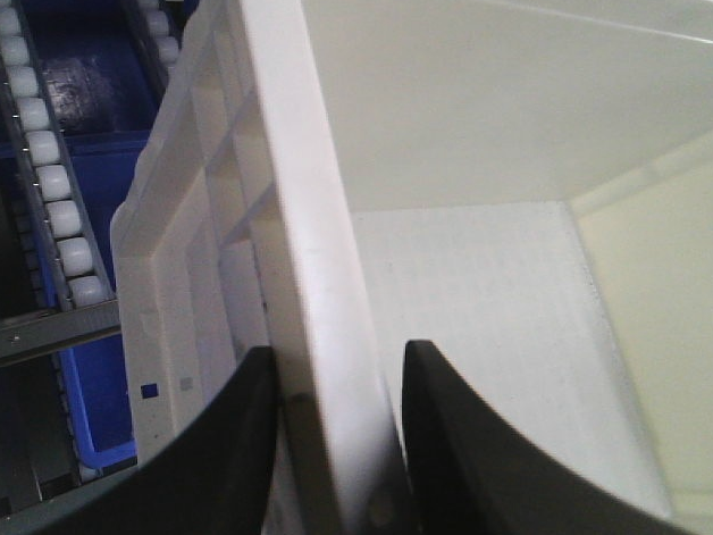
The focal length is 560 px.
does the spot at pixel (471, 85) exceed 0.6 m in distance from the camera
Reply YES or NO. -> NO
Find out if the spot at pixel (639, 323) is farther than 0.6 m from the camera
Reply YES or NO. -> NO
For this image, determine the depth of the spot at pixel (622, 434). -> 0.422 m
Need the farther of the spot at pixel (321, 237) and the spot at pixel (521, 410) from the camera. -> The spot at pixel (521, 410)
